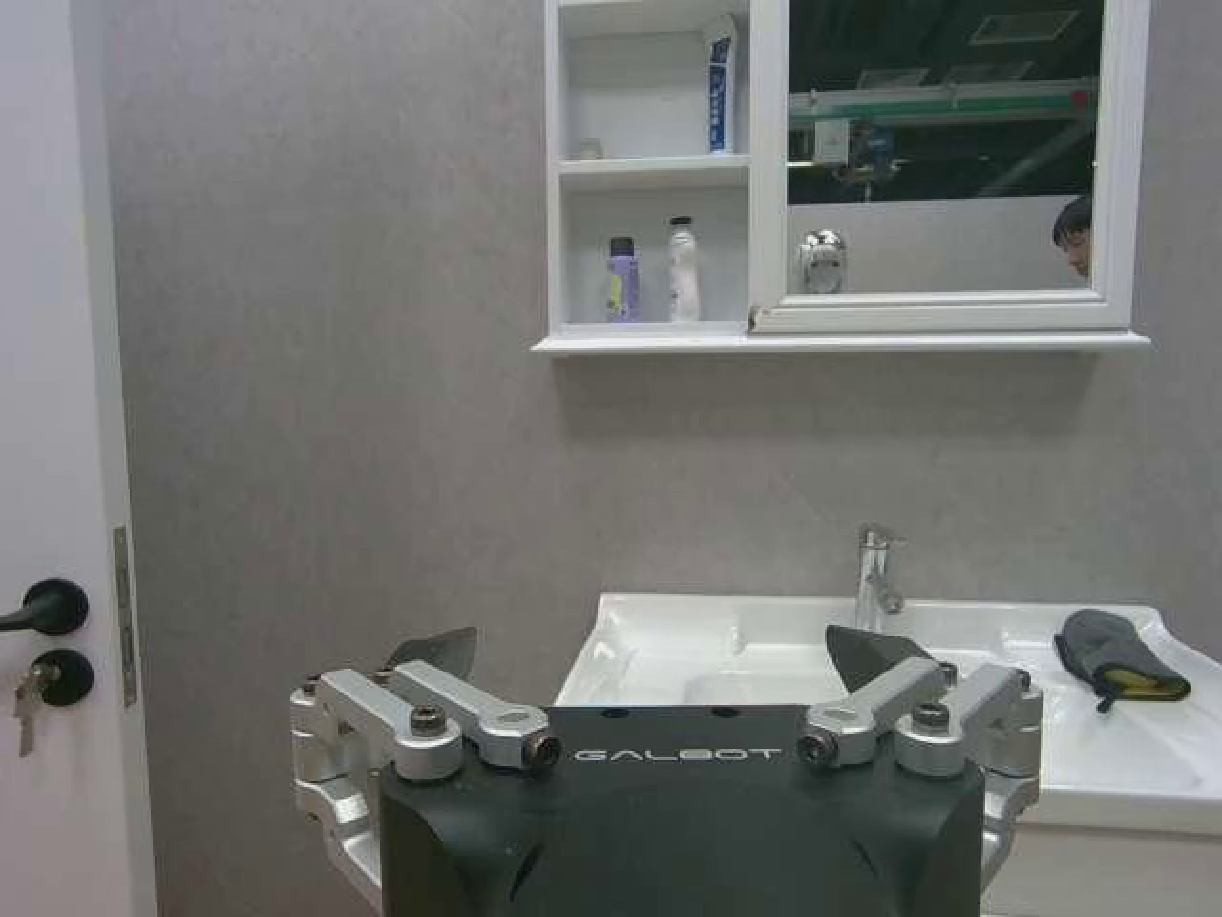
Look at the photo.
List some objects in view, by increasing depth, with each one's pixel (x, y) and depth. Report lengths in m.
metal key: [29, 690], 0.640 m
black door handle: [52, 606], 0.650 m
white door: [75, 831], 0.683 m
white sink: [1138, 765], 0.805 m
dark gray glove: [1098, 648], 0.971 m
chrome faucet: [879, 598], 1.016 m
toothpaste tube: [720, 35], 1.023 m
white bottle: [684, 266], 1.035 m
purple bottle: [623, 266], 1.042 m
white mirror cabinet: [724, 176], 1.049 m

